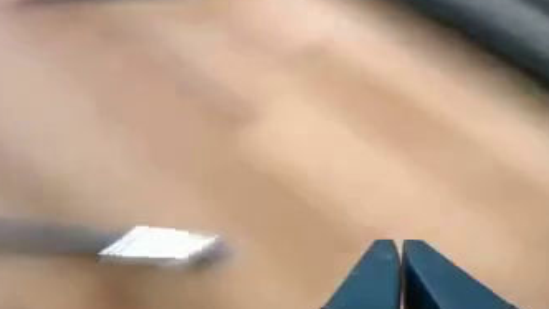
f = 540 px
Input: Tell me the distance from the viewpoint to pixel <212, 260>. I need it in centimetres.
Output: Roughly 24.9 centimetres
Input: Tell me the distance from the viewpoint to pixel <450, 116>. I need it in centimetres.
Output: Roughly 27.7 centimetres
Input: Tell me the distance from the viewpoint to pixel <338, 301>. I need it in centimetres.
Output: Roughly 7.5 centimetres
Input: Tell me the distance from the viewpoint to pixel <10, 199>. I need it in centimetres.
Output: Roughly 28.4 centimetres
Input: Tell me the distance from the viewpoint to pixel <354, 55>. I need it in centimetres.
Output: Roughly 31.1 centimetres
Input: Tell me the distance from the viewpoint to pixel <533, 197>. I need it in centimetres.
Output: Roughly 24.3 centimetres
